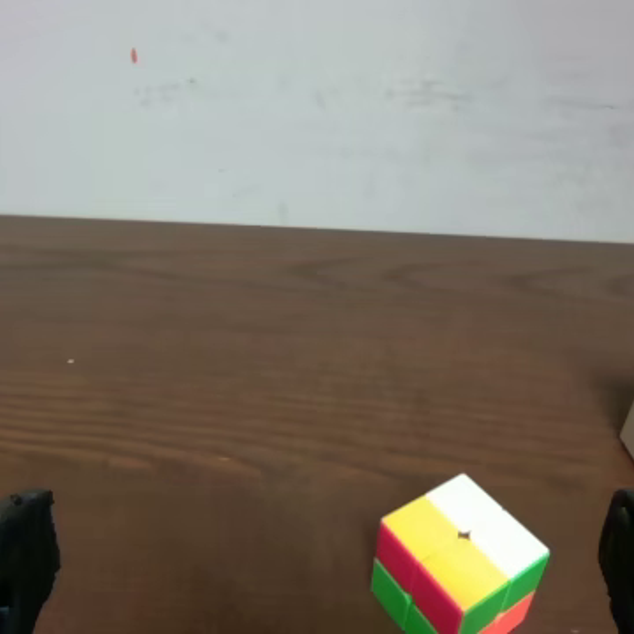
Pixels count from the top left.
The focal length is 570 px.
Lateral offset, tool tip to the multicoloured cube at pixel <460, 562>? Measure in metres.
0.054 metres right.

